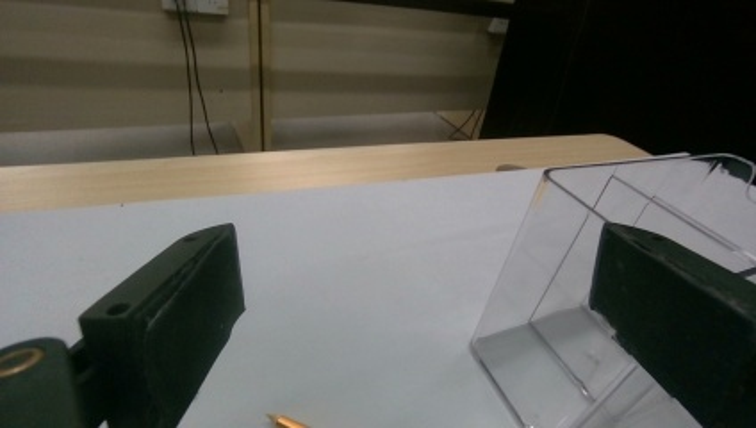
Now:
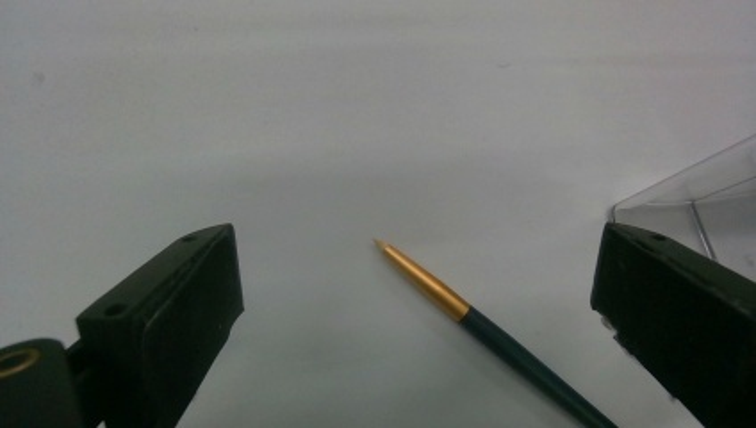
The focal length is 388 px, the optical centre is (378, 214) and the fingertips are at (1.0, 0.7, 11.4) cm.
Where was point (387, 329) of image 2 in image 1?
out of view
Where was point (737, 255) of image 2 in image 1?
[578, 355]
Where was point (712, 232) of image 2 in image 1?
[554, 343]
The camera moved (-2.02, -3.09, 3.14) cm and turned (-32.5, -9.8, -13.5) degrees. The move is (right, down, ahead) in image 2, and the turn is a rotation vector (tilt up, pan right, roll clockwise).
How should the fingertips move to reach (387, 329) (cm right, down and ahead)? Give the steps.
Same point in image 1: out of view, so can't triangulate
Estimated depth ≈ 13.1 cm
Right of the camera = (x − centre x) × depth ÷ focal length = (387 − 378) × 13.1 ÷ 388 = 0.3 cm
Down from the camera = (y − centre y) × depth ÷ focal length = (329 − 214) × 13.1 ÷ 388 = 3.9 cm
From the fingertips = (right, down, depth) − fingertips = (0.3, 3.9, 13.1) − (1.0, 0.7, 11.4) = (-0.7, 3.2, 1.7) cm
Between the fingers? no
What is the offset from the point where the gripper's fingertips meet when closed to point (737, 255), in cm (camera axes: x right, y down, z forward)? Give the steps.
Same point in image 1: (578, 355)
Lens distortion: small
Without the rotation = (578, 355) rotated by (32.5, 9.8, 13.5) degrees = (637, 184)
Shift in x = 637 − 737 = -100 px
Pixels from centre = 637 − 378 = 259 px
Depth = (focal length × move right − pixels from centre × move ahead) ÷ shift = (388 × (-2.02) − 259 × 3.14) ÷ (-100) = (-783.76 − 813.26) ÷ (-100) = -1597.02 ÷ (-100) = 16.0 cm
Right of the camera = (x − centre x) × depth ÷ focal length = (737 − 378) × 16.0 ÷ 388 = 14.8 cm
Down from the camera = (y − centre y) × depth ÷ focal length = (255 − 214) × 16.0 ÷ 388 = 1.7 cm
From the fingertips = (right, down, depth) − fingertips = (14.8, 1.7, 16.0) − (1.0, 0.7, 11.4) = (13.8, 1.0, 4.6) cm
Between the fingers? no
